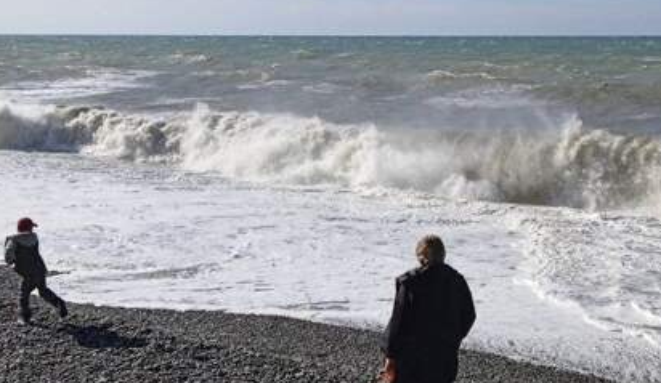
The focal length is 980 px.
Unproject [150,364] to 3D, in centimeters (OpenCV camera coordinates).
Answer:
(-149, 143, 808)

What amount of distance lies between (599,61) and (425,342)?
161 ft

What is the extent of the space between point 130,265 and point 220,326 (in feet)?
10.6

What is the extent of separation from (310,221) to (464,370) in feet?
25.6

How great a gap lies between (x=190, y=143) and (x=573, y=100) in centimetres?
1278

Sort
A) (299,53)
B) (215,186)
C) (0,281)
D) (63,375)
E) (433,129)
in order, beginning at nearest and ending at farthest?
(63,375) < (0,281) < (215,186) < (433,129) < (299,53)

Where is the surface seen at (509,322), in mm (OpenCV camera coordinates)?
(1877, 1380, 10284)

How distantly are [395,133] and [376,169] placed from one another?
3.15m

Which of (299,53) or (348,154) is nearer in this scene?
(348,154)

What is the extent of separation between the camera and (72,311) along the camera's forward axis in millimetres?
10174

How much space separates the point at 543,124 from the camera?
25131 mm

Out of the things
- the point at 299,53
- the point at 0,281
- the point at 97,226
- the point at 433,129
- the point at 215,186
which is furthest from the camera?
the point at 299,53

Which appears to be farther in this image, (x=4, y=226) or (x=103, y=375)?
(x=4, y=226)

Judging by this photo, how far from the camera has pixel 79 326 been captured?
9352mm

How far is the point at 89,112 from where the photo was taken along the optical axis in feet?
98.0

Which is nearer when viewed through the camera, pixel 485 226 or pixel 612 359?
pixel 612 359

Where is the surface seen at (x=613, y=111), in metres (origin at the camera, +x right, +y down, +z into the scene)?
(8.29, -2.35, 28.75)

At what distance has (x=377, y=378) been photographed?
25.9 feet

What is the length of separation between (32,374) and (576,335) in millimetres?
5243

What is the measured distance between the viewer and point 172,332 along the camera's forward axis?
9.40 m

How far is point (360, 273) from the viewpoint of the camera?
12513 mm

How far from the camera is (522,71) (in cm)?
4460

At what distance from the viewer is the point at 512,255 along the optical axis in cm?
1356
